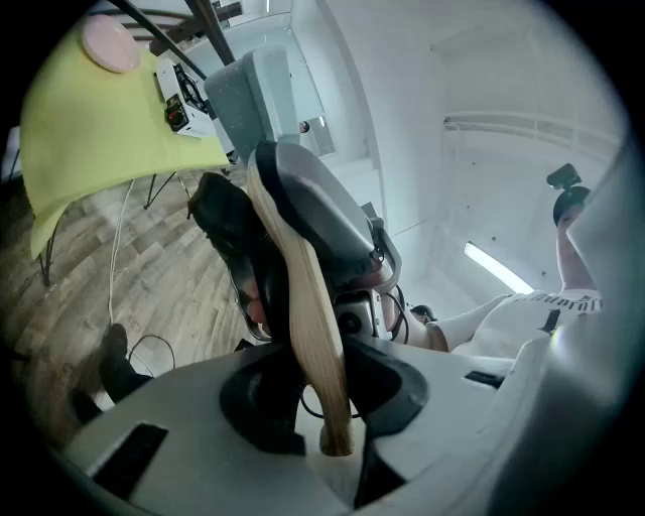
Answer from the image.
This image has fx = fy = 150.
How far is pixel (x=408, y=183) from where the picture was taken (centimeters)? 190.8 cm
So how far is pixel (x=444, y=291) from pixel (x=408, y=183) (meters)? 2.253 m
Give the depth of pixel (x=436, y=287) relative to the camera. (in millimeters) 2757 mm
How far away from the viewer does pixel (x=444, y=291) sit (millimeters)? 2569 mm
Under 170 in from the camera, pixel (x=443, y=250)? Yep
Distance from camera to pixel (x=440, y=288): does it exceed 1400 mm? Yep
